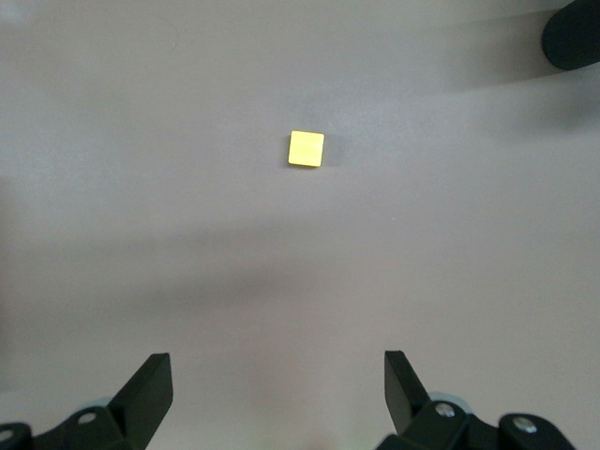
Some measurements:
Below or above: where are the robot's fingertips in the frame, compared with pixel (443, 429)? above
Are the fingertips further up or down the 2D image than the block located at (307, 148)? down
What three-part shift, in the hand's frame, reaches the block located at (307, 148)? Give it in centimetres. 2.2 cm right, 13.3 cm up, 41.6 cm forward
